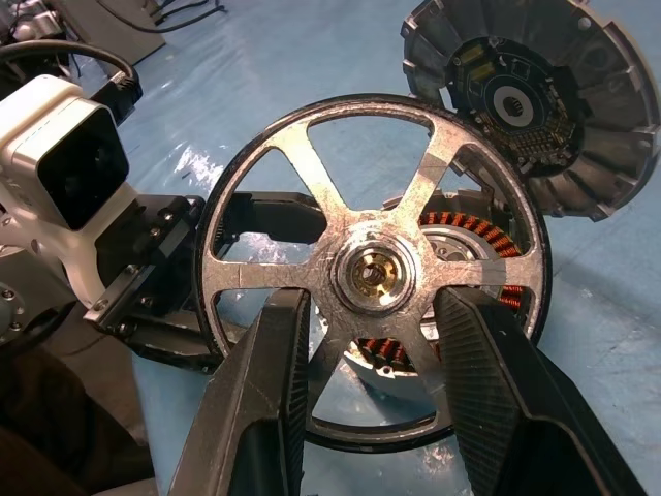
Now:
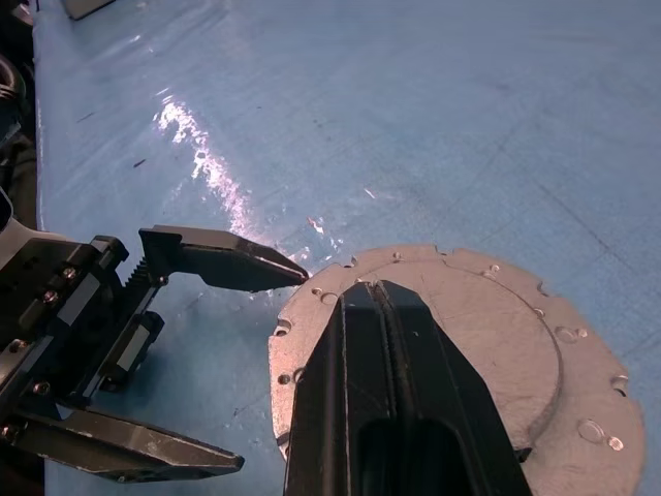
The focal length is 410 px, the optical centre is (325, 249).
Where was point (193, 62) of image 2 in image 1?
[220, 93]
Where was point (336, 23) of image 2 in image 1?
[338, 45]
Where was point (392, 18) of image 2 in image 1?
[386, 33]
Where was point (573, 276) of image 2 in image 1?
hidden
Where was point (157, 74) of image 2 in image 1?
[191, 108]
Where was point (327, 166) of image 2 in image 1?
[344, 152]
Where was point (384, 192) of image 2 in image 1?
[392, 162]
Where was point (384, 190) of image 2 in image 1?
[392, 161]
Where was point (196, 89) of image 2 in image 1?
[226, 113]
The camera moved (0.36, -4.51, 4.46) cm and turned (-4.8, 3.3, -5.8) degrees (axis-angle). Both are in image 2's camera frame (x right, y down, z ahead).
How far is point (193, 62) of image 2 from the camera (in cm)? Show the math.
Same point in image 1: (220, 93)
Lens distortion: small
Without the rotation = (220, 93) rotated by (4.8, -3.3, 5.8) degrees = (209, 38)
Parallax in y = 38 - 62 = -24 px
Pixels from centre = 38 - 249 = -211 px
Depth = (focal length · move down - pixels from centre · move ahead) / parallax = (410 · (-4.51) - (-211) · 4.46) / (-24) = (-1849.1 - (-941.06)) / (-24) = -908.04 / (-24) = 37.8 cm
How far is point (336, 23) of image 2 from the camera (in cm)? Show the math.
Same point in image 1: (338, 45)
Lens distortion: small
Without the rotation = (338, 45) rotated by (4.8, -3.3, 5.8) degrees = (338, 2)
Parallax in y = 2 - 23 = -21 px
Pixels from centre = 2 - 249 = -247 px
Depth = (focal length · move down - pixels from centre · move ahead) / parallax = (410 · (-4.51) - (-247) · 4.46) / (-21) = (-1849.1 - (-1101.62)) / (-21) = -747.48 / (-21) = 35.6 cm
